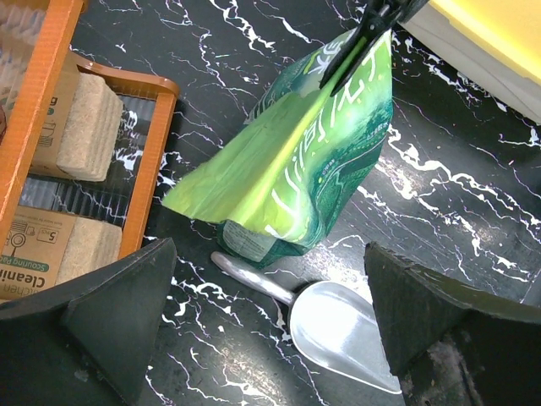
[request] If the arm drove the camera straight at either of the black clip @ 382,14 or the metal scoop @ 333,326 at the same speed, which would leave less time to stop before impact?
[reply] the black clip
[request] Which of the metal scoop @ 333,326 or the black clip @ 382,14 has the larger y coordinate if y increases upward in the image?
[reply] the black clip
